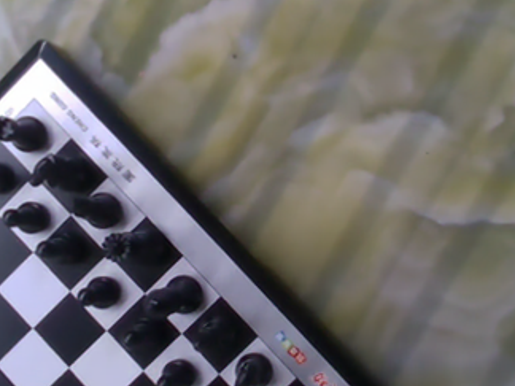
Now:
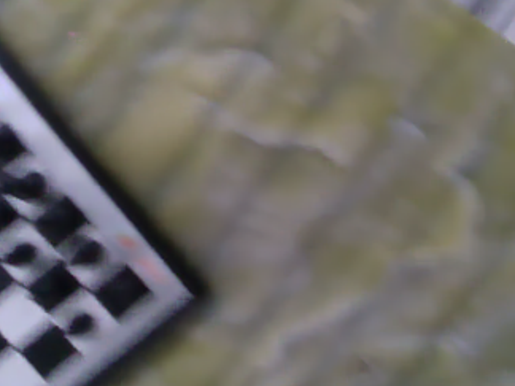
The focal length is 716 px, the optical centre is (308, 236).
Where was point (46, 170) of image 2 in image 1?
[199, 274]
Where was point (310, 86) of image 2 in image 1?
[499, 148]
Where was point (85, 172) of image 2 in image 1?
[239, 272]
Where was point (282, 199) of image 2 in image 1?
[472, 286]
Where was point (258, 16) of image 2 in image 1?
[430, 70]
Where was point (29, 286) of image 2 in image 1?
out of view
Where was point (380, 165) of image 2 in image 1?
out of view
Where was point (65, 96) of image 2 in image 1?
[210, 182]
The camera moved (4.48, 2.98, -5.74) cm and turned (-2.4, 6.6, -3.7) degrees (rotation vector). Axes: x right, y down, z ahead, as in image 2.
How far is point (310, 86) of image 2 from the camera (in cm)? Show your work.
In image 1: (499, 148)
Lens distortion: small
Without the rotation = (499, 148) rotated by (2.4, -6.6, 3.7) degrees = (420, 130)
Parallax in x = 420 - 310 = 110 px
Pixels from centre = 420 - 308 = 112 px
Depth = (focal length * move right - pixels from centre * move ahead) / parallax = (716 * 4.48 - 112 * (-5.74)) / 110 = (3207.68 - (-642.88)) / 110 = 3850.56 / 110 = 35.0 cm
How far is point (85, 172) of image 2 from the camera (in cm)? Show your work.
In image 1: (239, 272)
Lens distortion: small
Without the rotation = (239, 272) rotated by (2.4, -6.6, 3.7) degrees = (153, 235)
Parallax in x = 153 - 85 = 68 px
Pixels from centre = 153 - 308 = -155 px
Depth = (focal length * move right - pixels from centre * move ahead) / parallax = (716 * 4.48 - (-155) * (-5.74)) / 68 = (3207.68 - 889.7) / 68 = 2317.98 / 68 = 34.1 cm
